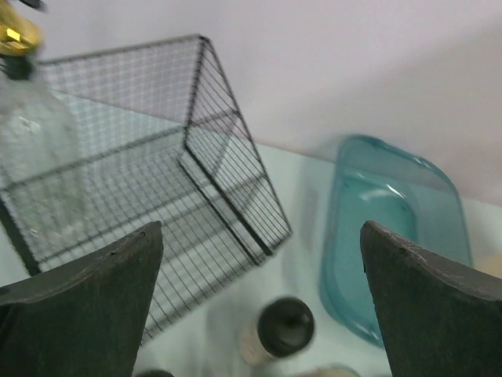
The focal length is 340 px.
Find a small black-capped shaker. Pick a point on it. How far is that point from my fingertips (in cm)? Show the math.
Where the fingertips would meet: pixel (260, 232), depth ≈ 14.9 cm
Small black-capped shaker: pixel (277, 335), depth ≈ 35.9 cm
Ahead = object depth - fingertip depth = 35.9 - 14.9 = 21.0 cm
Right of the fingertips ≈ 1.5 cm
Down from the fingertips ≈ 13.7 cm
Distance = √(ahead² + right² + down²) = √(21.0² + 1.5² + 13.7²) = 25.1 cm
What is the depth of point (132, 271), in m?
0.114
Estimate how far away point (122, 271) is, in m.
0.108
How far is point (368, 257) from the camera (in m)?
0.138
